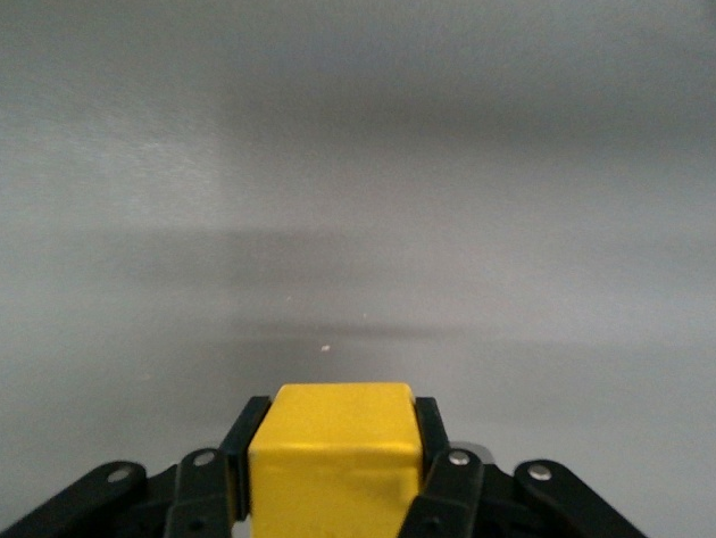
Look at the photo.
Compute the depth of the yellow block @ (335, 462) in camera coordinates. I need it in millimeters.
approximately 114 millimeters
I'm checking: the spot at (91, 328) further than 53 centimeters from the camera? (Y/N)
N
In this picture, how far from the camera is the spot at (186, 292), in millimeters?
approximately 267 millimeters
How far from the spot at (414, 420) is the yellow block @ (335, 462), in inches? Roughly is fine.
approximately 1 inch
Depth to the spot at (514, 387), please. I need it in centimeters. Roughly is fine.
approximately 28 centimeters
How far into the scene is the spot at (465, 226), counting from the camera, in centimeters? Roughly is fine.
approximately 26 centimeters
